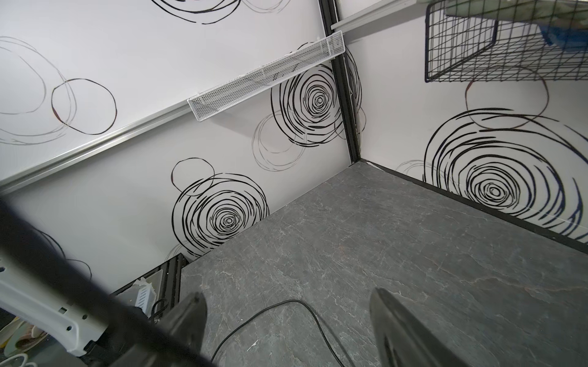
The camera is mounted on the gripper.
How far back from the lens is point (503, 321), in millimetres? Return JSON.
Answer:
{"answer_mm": 299}
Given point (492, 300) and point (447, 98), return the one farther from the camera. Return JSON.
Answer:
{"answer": "point (447, 98)"}
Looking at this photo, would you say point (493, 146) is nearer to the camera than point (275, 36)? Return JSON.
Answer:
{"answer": true}
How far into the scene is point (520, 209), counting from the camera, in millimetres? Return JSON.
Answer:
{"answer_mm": 426}
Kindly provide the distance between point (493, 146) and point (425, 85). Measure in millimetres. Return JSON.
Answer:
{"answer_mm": 191}
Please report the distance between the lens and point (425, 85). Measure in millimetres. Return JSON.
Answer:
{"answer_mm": 499}
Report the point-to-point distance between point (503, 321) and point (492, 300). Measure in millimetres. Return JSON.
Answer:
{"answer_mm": 30}
